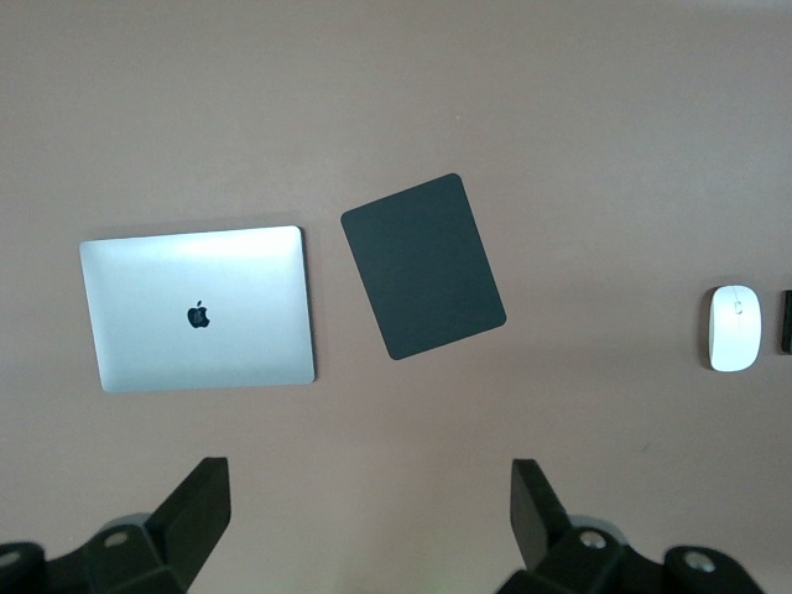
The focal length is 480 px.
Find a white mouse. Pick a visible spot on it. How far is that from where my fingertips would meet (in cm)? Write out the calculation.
Where the fingertips would meet: pixel (369, 483), depth ≈ 16.4 cm
White mouse: pixel (735, 314), depth ≈ 59.8 cm
Ahead = object depth - fingertip depth = 59.8 - 16.4 = 43.4 cm
Right of the fingertips ≈ 43.2 cm
Down from the fingertips ≈ -4.6 cm
Straight-line distance = sqrt(ahead^2 + right^2 + down^2) = sqrt(43.4^2 + 43.2^2 + (-4.6)^2) = 61.4 cm
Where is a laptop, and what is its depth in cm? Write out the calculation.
Pixel: (193, 309)
Edges: (91, 319), (307, 304)
Apparent size = sqrt((307 - 91)^2 + (319 - 304)^2) = 217 px
True size ≈ 30.4 cm
Depth = focal length * true size / apparent size = 480 * 30.4 / 217 = 67.2 cm
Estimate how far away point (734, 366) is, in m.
0.616
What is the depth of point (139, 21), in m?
0.604
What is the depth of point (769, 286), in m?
0.614
